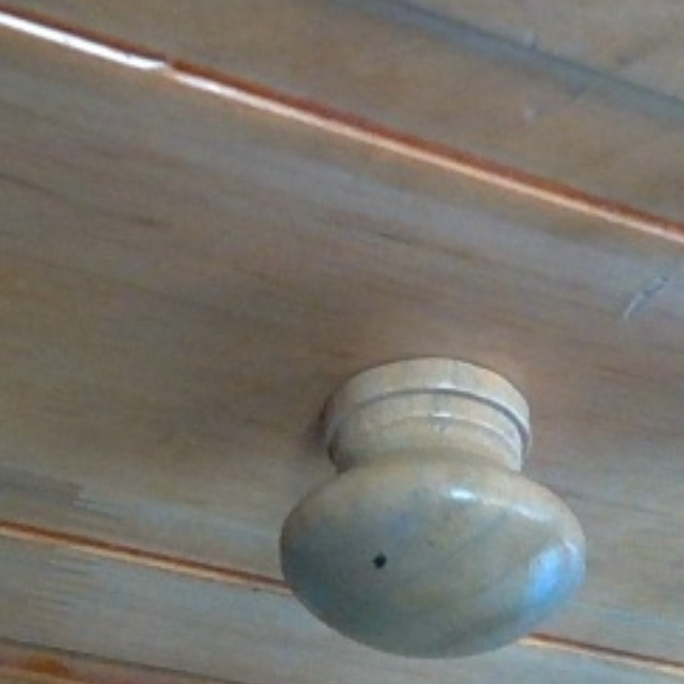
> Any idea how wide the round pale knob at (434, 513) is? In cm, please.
2.2
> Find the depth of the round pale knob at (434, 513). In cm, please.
8.6
